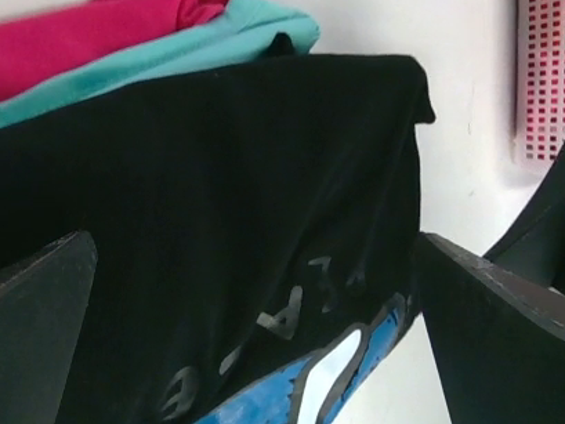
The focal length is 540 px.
From the viewpoint of this shot, is point x=554, y=76 under 50 in away? Write 1 for yes and 0 for no.

1

Say which is more distant from the camera: the teal shirt at x=171, y=51 or the black shirt at x=158, y=214.

The teal shirt is further away.

Now find how far the teal shirt at x=171, y=51 is from the black shirt at x=158, y=214. Report lengths in inches.

Just about 3.2 in.

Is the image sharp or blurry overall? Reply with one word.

Blurry

Depth to point x=538, y=287, please. Report lengths in inches.

Somewhere near 4.2 in.

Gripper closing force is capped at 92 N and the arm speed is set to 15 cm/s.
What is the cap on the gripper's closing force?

The closing force is capped at 92 N.

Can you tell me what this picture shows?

A black cloth with a blue, white and grey print lies on a white surface between dark gripper fingers, with teal and pink fabric behind it and part of a pink perforated object at the right.

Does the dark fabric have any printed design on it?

Yes, it does.

